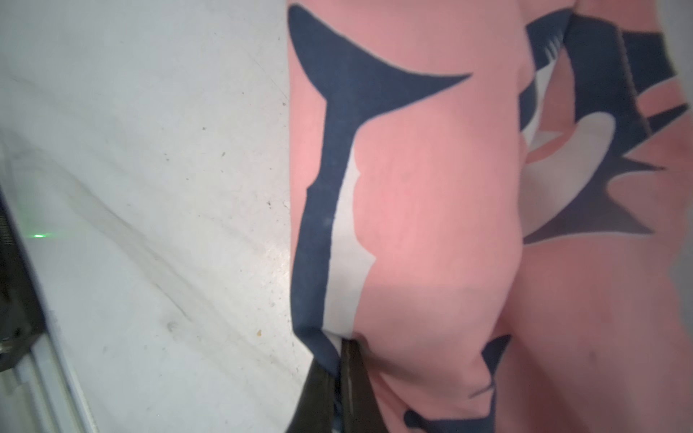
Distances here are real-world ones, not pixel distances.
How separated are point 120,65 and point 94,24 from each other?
4.4 cm

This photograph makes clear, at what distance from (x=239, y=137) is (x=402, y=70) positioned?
16.2cm

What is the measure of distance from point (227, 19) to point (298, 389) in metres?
0.279

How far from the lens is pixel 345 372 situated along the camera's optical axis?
0.077 metres

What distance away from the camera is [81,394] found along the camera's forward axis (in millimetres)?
176

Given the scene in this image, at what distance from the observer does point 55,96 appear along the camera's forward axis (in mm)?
199

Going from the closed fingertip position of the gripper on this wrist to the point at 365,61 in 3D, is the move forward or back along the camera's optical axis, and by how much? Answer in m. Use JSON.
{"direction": "back", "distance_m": 0.030}

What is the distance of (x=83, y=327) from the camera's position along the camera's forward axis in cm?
18.0

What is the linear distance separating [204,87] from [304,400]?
22.0 cm

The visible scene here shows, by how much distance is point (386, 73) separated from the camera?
65 millimetres

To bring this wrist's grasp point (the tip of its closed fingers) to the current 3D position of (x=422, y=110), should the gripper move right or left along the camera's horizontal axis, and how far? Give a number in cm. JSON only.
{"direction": "right", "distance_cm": 2.1}

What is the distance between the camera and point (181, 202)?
0.188 metres

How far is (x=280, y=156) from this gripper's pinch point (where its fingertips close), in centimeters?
14.2

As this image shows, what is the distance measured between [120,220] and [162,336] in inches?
3.53

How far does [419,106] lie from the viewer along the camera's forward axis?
65 millimetres

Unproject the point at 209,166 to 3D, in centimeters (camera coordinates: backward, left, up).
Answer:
(-19.0, 10.3, 3.7)

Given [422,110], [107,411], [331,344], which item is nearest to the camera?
[422,110]

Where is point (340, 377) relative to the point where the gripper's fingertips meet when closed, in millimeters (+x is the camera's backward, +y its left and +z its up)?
(18, 1, 3)

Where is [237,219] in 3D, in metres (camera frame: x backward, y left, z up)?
(-0.186, 0.079, -0.002)

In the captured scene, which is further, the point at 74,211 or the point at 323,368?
the point at 74,211

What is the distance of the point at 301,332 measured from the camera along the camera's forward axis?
89mm

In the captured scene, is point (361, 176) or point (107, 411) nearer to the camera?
point (361, 176)

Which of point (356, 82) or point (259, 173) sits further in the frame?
point (259, 173)

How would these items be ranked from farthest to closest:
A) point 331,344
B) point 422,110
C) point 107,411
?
point 107,411 > point 331,344 > point 422,110

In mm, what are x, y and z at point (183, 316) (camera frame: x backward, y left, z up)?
(-180, 116, -69)

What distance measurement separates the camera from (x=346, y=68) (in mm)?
66

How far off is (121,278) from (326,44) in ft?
0.715
